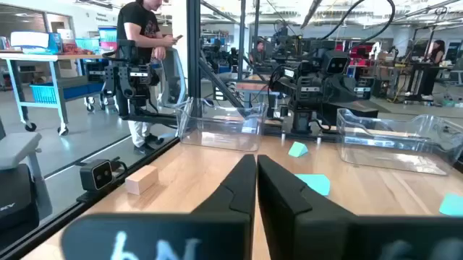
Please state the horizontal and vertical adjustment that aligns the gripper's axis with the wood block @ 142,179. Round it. left 18 cm; down 19 cm
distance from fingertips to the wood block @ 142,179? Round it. 39 cm
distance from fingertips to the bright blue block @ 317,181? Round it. 39 cm
